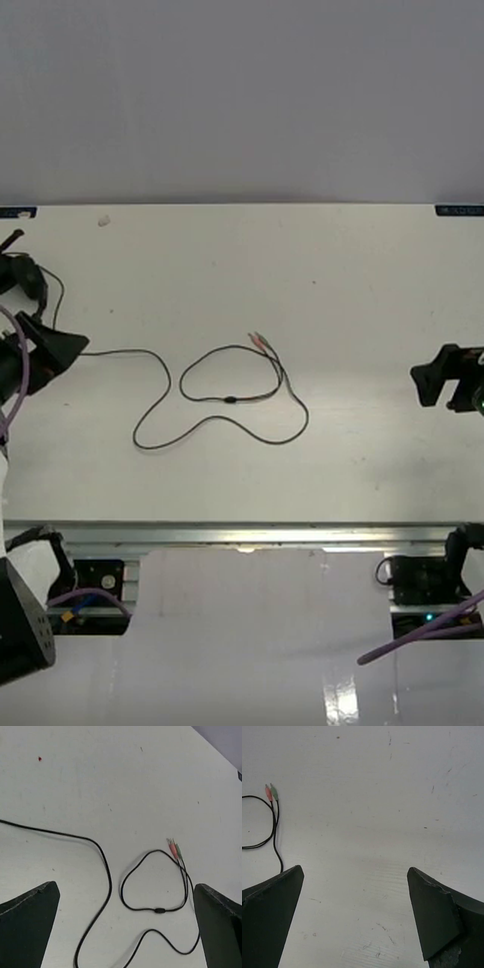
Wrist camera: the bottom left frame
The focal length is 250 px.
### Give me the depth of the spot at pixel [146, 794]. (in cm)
48.0 centimetres

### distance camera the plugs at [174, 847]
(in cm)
50.3 centimetres

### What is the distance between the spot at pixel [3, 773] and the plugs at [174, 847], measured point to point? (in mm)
330 millimetres

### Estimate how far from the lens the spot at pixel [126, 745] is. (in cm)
47.0 centimetres

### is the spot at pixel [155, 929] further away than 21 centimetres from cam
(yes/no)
yes

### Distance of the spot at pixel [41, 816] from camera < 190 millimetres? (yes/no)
no

